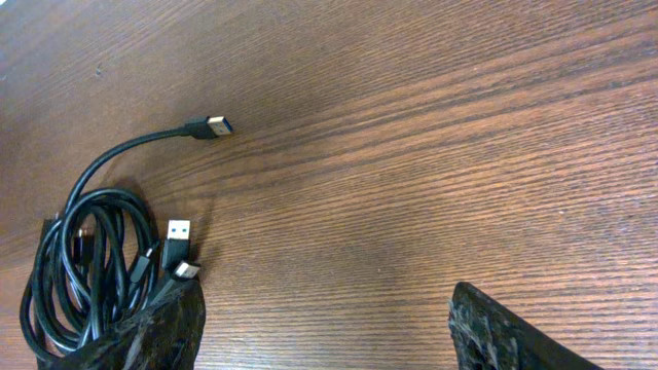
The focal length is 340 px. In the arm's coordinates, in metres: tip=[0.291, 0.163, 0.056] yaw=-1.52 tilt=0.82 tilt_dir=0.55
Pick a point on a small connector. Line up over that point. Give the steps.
Small connector: pixel (209, 127)
Where the gripper would land: (394, 294)
Gap right in the image ≈ -0.120 m
Gap up in the image ≈ 0.104 m
Image right, in the arm's axes = (cos(yaw), sin(yaw)) = (cos(-1.52), sin(-1.52)) = (0.051, -0.999)
Image up, in the arm's axes = (-sin(yaw), cos(yaw)) = (0.999, 0.051)
Move = gap right × image right + gap up × image up = -0.120 × (0.051, -0.999) + 0.104 × (0.999, 0.051) = (0.098, 0.125) m
New position = tip + move = (0.291, 0.163) + (0.098, 0.125) = (0.389, 0.288) m
Length of the move = √(0.098² + 0.125²) = 0.159 m
Lined up already (within 0.02 m)? 0.159 ≥ 0.02, so no
